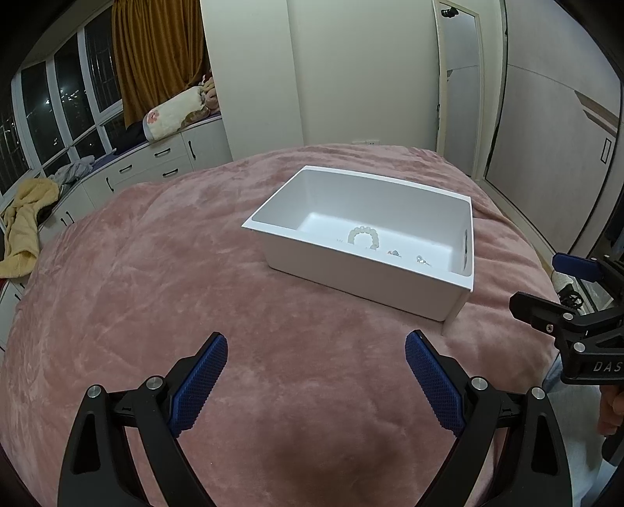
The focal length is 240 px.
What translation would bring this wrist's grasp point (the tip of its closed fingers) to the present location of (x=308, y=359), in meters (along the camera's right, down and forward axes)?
(-0.008, 0.074, 0.144)

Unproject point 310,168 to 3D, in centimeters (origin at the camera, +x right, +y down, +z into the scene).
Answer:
(-0.7, -17.4, 39.2)

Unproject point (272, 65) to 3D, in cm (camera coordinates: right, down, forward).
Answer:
(-19.2, -91.3, 77.4)

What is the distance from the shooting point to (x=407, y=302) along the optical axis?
28.1 cm

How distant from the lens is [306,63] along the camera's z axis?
84.4 cm

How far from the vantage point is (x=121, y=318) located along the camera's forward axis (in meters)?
0.31

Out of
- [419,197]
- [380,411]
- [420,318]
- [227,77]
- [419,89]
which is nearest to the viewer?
[380,411]

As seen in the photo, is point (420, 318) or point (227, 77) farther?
point (227, 77)

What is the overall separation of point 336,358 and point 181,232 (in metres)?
0.41

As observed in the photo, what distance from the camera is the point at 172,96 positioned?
1301 millimetres

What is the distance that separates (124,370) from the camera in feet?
0.83

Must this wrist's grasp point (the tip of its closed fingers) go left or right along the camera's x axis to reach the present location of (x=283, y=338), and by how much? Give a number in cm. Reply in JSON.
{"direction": "left", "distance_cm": 4.0}

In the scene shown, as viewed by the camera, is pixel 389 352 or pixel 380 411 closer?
pixel 380 411

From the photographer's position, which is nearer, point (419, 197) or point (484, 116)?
point (419, 197)

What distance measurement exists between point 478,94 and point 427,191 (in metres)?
1.44

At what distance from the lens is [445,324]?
0.897ft

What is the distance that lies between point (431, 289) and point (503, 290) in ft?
0.52

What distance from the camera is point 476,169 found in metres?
1.35

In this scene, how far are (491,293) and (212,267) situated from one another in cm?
44.8

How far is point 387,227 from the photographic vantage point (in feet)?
1.32

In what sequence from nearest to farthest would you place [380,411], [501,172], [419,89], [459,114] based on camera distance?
[380,411] → [419,89] → [459,114] → [501,172]

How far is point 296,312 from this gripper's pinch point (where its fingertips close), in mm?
190

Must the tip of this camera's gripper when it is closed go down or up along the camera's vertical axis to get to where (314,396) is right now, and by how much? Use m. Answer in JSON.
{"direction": "down", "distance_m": 0.110}

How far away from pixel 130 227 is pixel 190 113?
1052 millimetres

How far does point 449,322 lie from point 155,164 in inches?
71.37

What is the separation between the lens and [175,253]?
0.41 meters

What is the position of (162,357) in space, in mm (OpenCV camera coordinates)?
(-220, 129, 278)
